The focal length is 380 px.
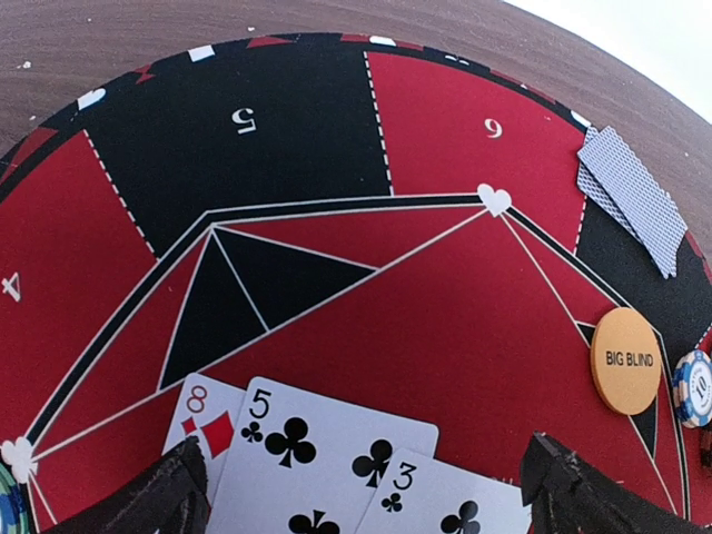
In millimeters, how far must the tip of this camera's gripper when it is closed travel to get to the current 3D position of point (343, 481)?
14

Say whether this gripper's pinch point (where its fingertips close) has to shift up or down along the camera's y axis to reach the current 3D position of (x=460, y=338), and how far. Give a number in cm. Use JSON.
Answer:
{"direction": "up", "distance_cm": 2.9}

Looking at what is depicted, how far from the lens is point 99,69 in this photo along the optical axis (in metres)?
0.14

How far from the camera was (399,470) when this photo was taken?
0.337 feet

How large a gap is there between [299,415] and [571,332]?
0.11 meters

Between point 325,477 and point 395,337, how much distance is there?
0.05 m

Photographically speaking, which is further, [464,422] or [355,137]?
[355,137]

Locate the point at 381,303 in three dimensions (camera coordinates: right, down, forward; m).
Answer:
(0.007, 0.013, 0.125)

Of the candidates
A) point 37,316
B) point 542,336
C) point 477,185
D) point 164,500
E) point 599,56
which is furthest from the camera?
point 599,56

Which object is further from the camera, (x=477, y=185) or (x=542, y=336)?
(x=477, y=185)

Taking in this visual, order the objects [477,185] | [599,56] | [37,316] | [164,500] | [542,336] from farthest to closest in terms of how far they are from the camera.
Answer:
1. [599,56]
2. [477,185]
3. [542,336]
4. [37,316]
5. [164,500]

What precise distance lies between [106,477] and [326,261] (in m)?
0.10

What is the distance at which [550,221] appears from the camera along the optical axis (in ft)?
0.51

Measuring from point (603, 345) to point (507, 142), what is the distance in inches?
4.07

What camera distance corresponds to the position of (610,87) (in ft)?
0.75

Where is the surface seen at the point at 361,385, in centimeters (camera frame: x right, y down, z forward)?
(0.0, 3.8, 11.4)

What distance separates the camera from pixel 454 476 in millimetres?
105

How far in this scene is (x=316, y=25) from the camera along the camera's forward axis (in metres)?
0.18

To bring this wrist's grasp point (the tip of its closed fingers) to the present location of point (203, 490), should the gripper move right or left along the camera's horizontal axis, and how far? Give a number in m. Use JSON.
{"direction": "left", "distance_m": 0.047}

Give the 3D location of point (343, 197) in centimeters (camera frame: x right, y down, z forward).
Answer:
(-0.7, -2.4, 13.7)

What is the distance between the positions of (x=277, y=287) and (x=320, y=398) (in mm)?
38

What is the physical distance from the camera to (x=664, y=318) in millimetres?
151

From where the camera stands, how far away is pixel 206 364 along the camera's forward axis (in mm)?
107

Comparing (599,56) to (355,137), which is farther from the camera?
(599,56)

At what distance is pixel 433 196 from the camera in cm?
14.6

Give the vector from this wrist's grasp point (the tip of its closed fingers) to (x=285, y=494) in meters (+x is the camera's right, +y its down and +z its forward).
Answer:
(-0.024, 0.013, 0.002)

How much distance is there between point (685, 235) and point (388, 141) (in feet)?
0.67
